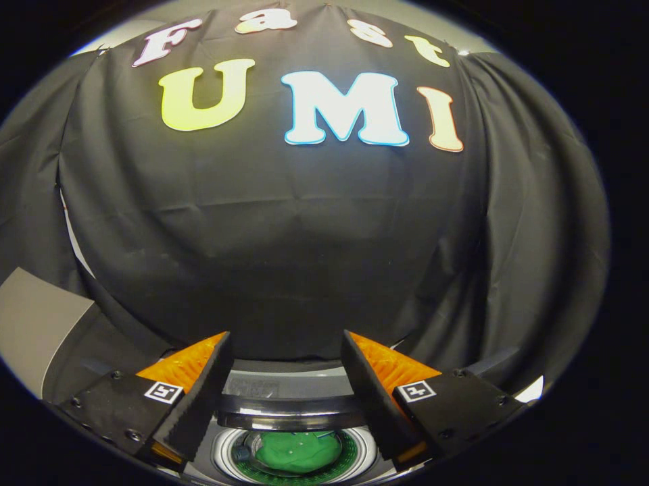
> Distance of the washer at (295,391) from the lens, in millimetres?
253 mm.
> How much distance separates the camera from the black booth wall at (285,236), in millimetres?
665 mm.
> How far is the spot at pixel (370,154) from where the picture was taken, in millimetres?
597 mm.
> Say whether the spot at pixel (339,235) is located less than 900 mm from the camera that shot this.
Yes.
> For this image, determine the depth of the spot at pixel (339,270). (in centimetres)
74.2 cm.
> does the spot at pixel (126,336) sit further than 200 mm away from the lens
Yes.
